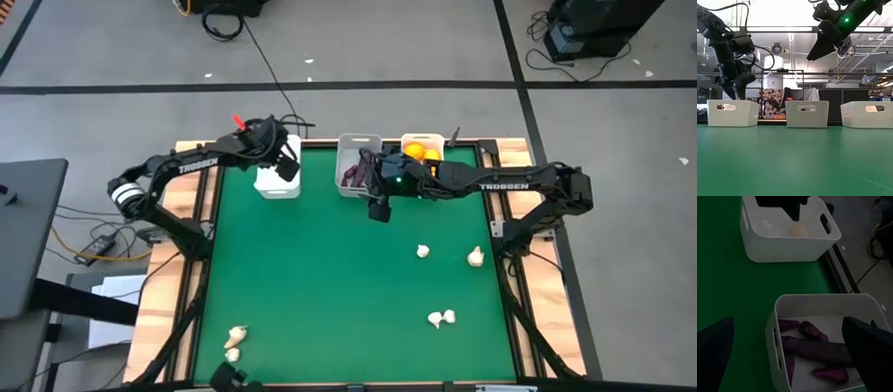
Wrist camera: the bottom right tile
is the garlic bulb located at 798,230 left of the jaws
no
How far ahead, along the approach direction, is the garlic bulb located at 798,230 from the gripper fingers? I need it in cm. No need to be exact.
38
